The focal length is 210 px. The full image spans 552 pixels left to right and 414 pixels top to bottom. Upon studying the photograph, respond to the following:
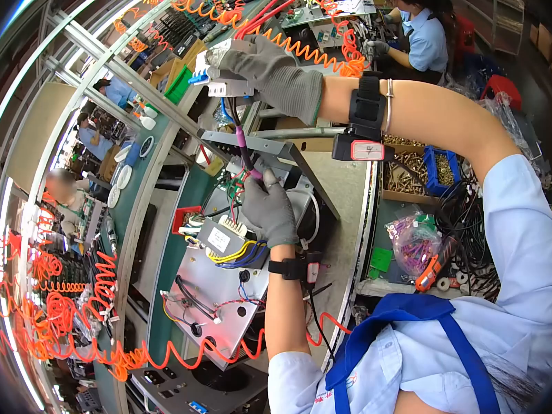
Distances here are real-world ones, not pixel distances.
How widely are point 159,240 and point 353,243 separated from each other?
100.8 cm

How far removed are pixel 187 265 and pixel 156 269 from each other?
0.683m

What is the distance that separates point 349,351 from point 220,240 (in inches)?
11.34

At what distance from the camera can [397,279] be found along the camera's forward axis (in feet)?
1.761

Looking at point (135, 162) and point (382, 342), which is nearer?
point (382, 342)

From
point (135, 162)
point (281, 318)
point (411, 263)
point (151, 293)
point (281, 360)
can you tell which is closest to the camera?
point (281, 360)

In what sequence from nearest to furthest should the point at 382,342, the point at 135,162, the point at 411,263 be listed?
the point at 382,342
the point at 411,263
the point at 135,162

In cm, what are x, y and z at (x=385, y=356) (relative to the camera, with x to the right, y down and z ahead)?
(13.0, 18.3, 18.2)

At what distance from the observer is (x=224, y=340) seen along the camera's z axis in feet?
1.400

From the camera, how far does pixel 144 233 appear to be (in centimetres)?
113.3

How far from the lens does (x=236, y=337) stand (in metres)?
0.417

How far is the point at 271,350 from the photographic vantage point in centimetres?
29.3

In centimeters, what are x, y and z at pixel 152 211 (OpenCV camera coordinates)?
(-75.7, 3.6, 114.8)

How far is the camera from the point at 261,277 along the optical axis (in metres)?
0.438

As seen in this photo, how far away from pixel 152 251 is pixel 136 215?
581 millimetres

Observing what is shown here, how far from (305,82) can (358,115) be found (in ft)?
0.206

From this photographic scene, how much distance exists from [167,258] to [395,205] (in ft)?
3.610

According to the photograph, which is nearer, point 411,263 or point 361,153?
point 361,153

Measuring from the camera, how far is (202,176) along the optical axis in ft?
3.431

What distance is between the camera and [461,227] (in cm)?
44.2

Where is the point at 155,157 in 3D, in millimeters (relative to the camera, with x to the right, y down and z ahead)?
(-432, -174, 653)

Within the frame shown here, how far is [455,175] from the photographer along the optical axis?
1.513 ft
